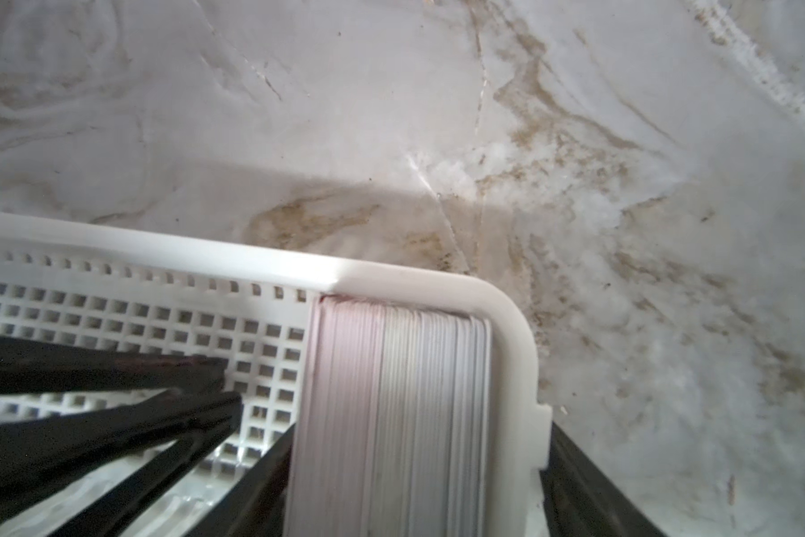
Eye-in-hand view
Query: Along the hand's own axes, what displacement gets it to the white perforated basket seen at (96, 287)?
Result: left: 128 millimetres; up: 27 millimetres; forward: 43 millimetres
